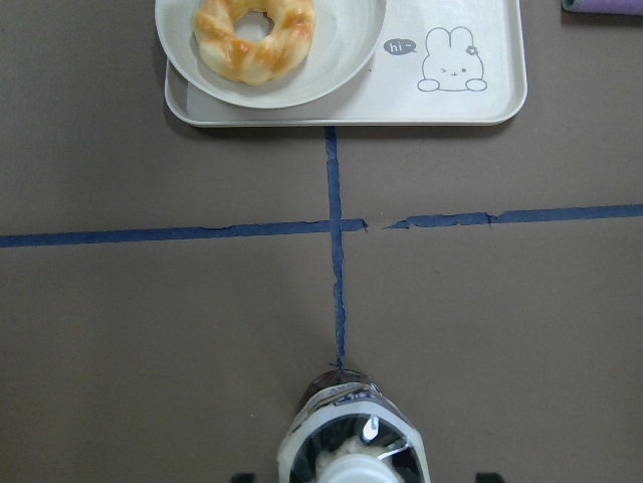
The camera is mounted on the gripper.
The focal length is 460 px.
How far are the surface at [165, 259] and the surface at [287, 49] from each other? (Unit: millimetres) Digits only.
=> 199
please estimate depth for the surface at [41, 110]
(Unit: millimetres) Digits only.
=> 411
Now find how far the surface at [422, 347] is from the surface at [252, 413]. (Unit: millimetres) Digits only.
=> 140
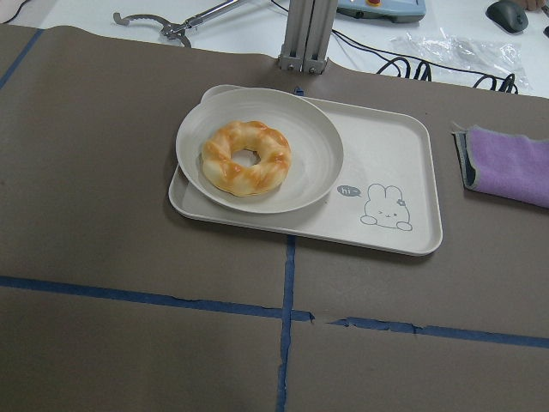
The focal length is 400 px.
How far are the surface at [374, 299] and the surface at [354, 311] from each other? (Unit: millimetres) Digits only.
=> 26
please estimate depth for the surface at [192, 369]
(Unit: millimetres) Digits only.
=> 346
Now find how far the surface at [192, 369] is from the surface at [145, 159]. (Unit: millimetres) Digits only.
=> 249
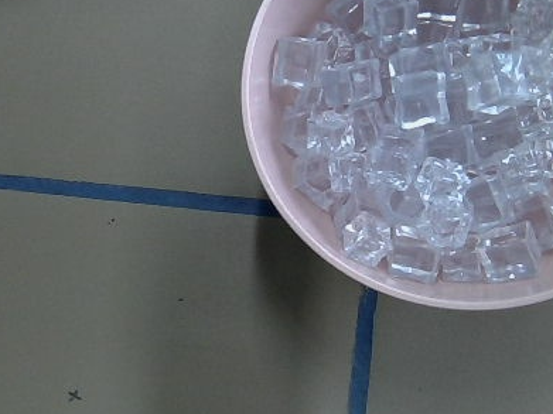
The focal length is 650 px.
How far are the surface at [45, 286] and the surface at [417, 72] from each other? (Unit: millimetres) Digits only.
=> 252
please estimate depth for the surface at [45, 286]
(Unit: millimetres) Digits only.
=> 400
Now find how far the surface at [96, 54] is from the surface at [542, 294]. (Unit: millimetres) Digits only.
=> 300
